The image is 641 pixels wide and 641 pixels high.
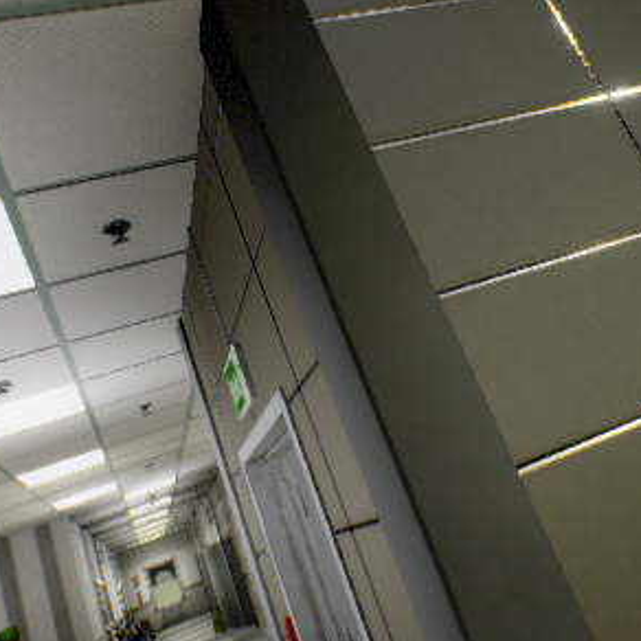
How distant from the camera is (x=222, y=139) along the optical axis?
257 cm

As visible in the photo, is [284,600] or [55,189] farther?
[284,600]

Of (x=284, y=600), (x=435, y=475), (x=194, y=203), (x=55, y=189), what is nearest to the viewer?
(x=435, y=475)

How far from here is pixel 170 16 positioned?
2219 millimetres

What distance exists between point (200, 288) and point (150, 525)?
19.6 m

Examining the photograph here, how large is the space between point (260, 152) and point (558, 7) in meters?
1.29

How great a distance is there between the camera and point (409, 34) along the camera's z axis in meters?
2.27

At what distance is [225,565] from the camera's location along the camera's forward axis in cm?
1811

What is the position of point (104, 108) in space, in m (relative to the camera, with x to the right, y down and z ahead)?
(-0.80, -0.79, 2.54)

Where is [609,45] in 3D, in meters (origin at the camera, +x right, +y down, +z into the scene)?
(1.04, -1.00, 2.45)

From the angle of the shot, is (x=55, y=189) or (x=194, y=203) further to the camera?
(x=194, y=203)

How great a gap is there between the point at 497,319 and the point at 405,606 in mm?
868

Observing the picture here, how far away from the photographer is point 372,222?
1.97m

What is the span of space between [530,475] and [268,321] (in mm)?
1175

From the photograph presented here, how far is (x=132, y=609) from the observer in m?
28.7

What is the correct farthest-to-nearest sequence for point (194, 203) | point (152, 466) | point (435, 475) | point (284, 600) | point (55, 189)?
point (152, 466), point (284, 600), point (194, 203), point (55, 189), point (435, 475)

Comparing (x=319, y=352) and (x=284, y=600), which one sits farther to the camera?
(x=284, y=600)

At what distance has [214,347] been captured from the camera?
4.06 metres

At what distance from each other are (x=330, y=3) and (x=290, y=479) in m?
2.70

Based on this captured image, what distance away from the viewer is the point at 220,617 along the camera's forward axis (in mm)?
18783

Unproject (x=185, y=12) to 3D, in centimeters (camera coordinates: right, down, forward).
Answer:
(-44, -102, 222)

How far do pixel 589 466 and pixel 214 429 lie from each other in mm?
3297

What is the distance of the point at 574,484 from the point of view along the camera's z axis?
6.12ft
